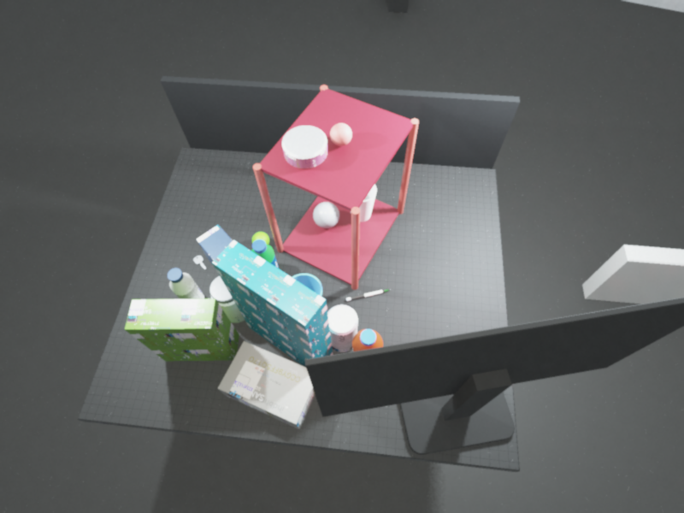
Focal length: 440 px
distance from camera to the spot at (273, 278)? A rough figure will do. Answer: Approx. 73 centimetres
Given 300 centimetres, is the ball at (326, 215) nearer the camera than that? Reply YES or NO. Answer: YES
Which has more distance from the camera: the box at (275, 304) or the can at (304, 146)? Answer: The can
Distance from camera to the spot at (260, 449) minus distance to the spot at (468, 417): what is it? A rough figure will do. Answer: Approx. 54 centimetres
Judge whether the spot at (247, 312) lies more than 200 centimetres away from the camera. Reply YES or NO. Answer: NO
I'd like the distance from the camera to the spot at (375, 224). A rough figure will do. Answer: Approx. 114 centimetres
